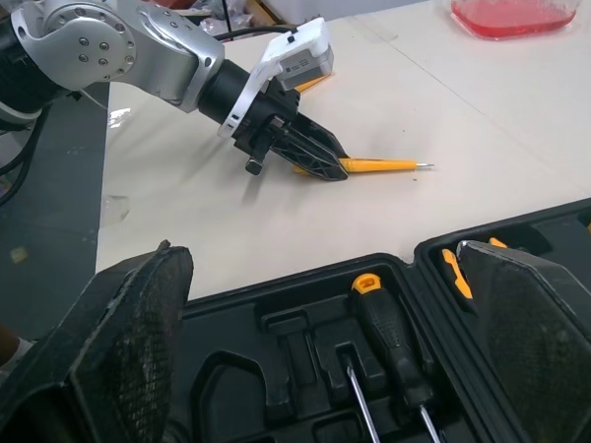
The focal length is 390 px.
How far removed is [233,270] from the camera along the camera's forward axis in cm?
28.9

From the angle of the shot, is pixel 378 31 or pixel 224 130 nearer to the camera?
pixel 224 130

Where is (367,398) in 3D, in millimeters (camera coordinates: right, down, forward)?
(38, 94, 202)

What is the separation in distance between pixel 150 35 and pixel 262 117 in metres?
0.096

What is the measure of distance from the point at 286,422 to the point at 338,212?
17.0cm

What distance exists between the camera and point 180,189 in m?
0.364

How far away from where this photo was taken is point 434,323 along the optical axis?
21.3 centimetres

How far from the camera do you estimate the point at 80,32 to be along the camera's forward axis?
24.7 cm

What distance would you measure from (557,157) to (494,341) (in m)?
0.331

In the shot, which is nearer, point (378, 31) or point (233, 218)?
point (233, 218)

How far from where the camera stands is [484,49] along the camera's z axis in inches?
20.09

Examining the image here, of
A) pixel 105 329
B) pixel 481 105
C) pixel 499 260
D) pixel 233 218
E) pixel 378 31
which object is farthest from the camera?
pixel 378 31

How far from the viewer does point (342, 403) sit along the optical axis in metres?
0.202

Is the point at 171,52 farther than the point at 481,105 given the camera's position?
No

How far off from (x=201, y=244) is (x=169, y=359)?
238 millimetres

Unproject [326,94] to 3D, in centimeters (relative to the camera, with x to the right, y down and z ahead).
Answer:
(3.7, -15.3, 46.1)

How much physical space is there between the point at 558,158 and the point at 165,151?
15.07 inches

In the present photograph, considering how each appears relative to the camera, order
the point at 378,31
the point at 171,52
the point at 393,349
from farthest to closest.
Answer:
the point at 378,31 → the point at 171,52 → the point at 393,349

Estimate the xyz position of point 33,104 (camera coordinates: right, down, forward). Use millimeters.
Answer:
(-191, -85, 281)

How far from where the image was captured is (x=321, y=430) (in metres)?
0.195

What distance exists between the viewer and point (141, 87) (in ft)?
0.980

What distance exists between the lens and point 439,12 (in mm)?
623

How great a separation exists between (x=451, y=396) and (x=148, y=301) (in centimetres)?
17.6
